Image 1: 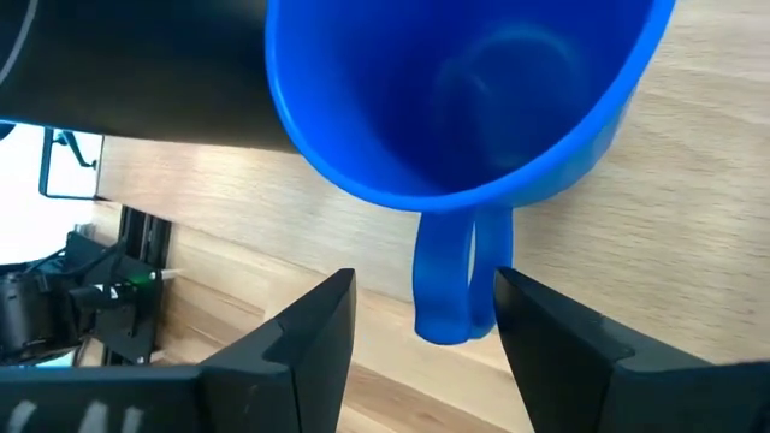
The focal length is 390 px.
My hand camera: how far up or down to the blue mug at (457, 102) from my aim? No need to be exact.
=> 4 cm up
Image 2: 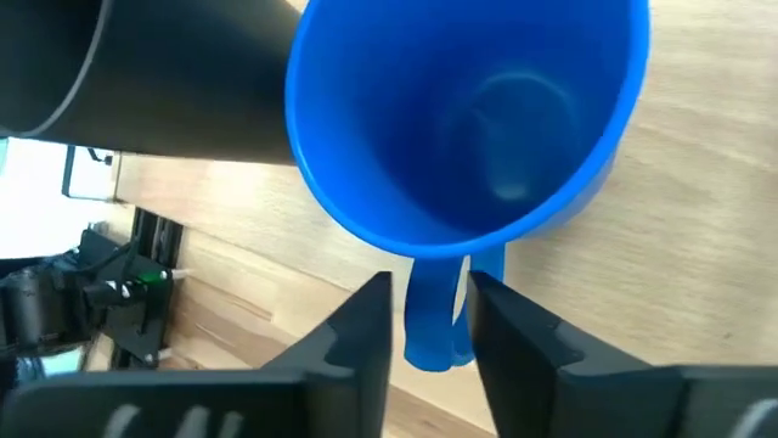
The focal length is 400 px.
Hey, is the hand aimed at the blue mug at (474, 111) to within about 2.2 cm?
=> no
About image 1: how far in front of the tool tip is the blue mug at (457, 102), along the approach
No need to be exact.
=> 6 cm
